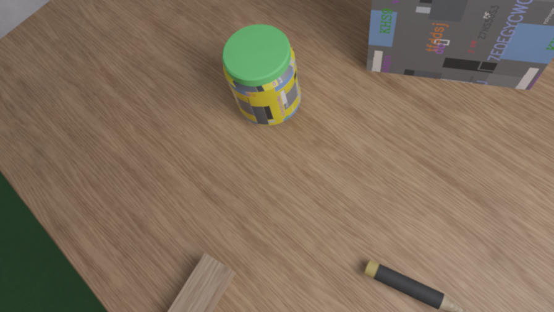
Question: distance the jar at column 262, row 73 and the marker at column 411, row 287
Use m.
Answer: Roughly 0.269 meters

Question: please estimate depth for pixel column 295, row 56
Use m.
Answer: Roughly 0.585 meters

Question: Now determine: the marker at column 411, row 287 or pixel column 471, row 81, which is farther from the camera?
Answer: Pixel column 471, row 81

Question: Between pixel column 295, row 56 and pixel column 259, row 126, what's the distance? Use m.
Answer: Roughly 0.118 meters

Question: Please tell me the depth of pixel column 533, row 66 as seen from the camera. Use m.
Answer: Roughly 0.475 meters

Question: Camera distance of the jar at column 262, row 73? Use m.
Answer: Roughly 0.454 meters

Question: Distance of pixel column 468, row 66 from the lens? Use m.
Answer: Roughly 0.501 meters

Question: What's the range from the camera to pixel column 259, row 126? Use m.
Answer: Roughly 0.547 meters

